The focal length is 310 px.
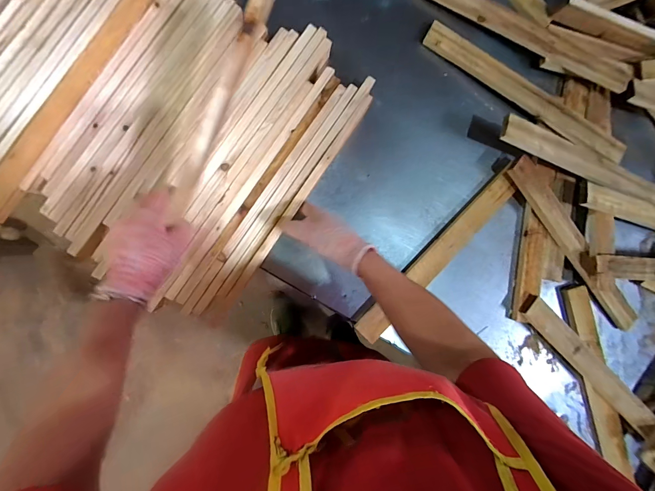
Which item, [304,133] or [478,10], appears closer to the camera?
[304,133]

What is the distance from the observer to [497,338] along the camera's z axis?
0.682 metres

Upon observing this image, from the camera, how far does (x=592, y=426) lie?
0.715 m

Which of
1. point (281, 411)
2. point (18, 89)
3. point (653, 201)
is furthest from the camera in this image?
point (653, 201)

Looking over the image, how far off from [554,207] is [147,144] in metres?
0.833

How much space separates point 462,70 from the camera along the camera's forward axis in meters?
0.676

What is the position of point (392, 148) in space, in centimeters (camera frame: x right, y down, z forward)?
(13.8, -20.8, 65.3)

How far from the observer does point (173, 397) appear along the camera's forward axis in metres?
1.276

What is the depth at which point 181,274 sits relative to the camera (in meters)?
0.530

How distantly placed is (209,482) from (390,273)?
31.8cm

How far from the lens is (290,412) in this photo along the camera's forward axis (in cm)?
26.8

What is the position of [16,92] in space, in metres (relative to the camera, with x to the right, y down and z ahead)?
(-0.467, -0.230, 0.460)

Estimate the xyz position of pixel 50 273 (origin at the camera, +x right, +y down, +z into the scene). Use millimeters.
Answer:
(-1113, 113, 1229)

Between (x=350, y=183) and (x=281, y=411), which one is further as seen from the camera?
(x=350, y=183)

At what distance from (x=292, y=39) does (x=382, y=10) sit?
23.5cm

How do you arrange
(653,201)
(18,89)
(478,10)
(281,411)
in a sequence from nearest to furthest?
(281,411)
(18,89)
(478,10)
(653,201)

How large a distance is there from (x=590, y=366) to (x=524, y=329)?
16.0 cm

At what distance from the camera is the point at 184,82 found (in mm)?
543

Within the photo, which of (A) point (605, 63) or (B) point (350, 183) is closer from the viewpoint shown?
(B) point (350, 183)

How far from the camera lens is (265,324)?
1.323 metres

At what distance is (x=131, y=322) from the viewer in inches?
15.05

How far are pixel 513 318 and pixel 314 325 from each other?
846 mm
